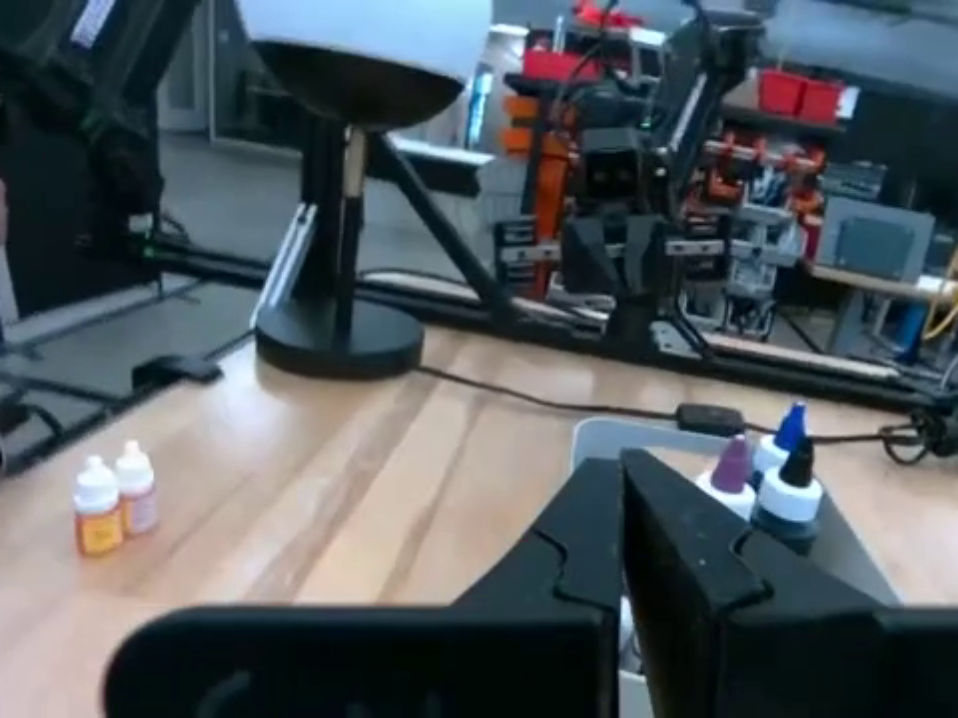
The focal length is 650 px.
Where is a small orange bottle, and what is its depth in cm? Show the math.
Pixel: (98, 509)
Edges: (95, 455), (101, 555)
Apparent span = sqrt((101 - 95)^2 + (555 - 455)^2) = 100 px
Real span: about 5.0 cm
Depth = focal length * real span / apparent span = 650 * 5.0 / 100 = 32.5 cm
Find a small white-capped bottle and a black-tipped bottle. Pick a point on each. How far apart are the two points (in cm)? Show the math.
Small white-capped bottle: at (134, 467), depth: about 32.6 cm
Black-tipped bottle: at (789, 495), depth: about 30.1 cm
Gap across the image: about 32.1 cm
Depth gap = 32.6 - 30.1 = 2.5 cm
Straight-line distance = sqrt(gap across the image^2 + depth gap^2) = sqrt(32.1^2 + 2.5^2) = 32.2 cm
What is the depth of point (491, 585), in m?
0.06
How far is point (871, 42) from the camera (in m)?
4.07
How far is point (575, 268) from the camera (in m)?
0.49
